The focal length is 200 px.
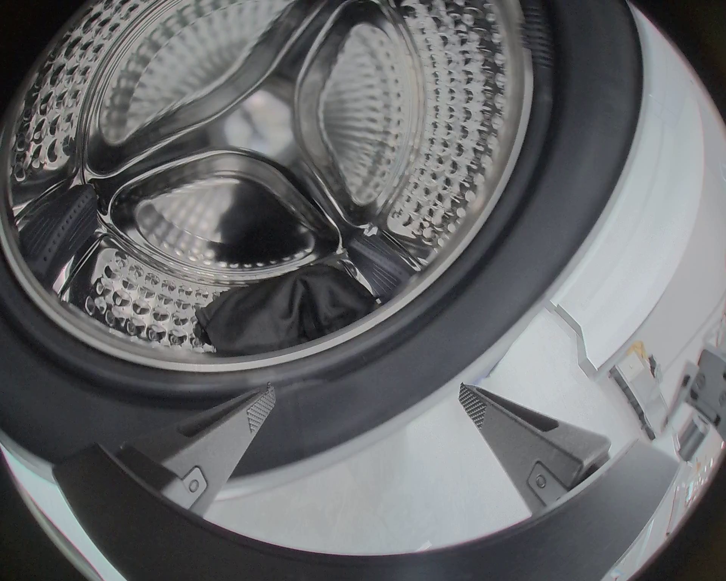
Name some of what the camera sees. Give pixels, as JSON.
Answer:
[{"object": "drum", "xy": [424, 115]}]

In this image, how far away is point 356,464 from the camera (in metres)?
0.32

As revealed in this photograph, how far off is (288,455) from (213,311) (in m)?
0.20

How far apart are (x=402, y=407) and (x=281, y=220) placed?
0.29 metres

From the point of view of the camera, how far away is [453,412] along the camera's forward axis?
1.560 ft

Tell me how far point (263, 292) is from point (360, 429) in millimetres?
166

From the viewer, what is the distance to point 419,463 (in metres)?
0.34

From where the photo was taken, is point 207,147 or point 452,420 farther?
point 452,420

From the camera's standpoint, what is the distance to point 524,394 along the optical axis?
1.948ft

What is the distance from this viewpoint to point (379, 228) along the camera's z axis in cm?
36.0

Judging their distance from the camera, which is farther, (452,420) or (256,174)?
(452,420)

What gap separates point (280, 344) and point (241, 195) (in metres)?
0.21

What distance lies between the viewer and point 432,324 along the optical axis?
149 millimetres

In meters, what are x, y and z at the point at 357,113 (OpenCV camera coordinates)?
(-0.008, -0.257, 0.224)

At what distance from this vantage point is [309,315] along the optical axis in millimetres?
197

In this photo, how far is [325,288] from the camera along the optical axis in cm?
20.6

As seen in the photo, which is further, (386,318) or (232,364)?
(386,318)

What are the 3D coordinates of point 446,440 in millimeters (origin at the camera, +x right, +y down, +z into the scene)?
(215, 384, 403)
